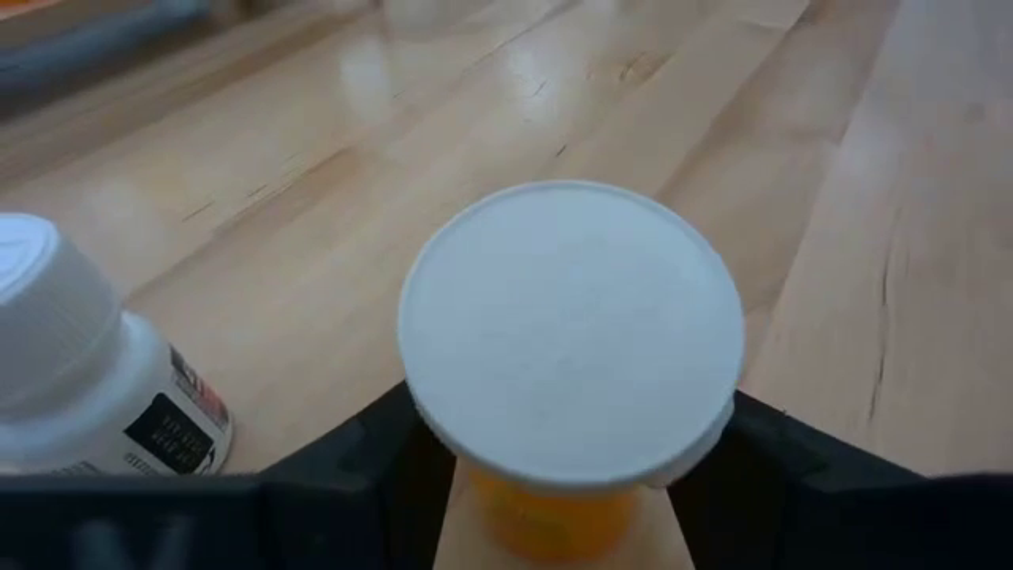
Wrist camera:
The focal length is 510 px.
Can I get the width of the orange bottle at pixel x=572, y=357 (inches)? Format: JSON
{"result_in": 1.7}

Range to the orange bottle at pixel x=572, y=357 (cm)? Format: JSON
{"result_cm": 6.1}

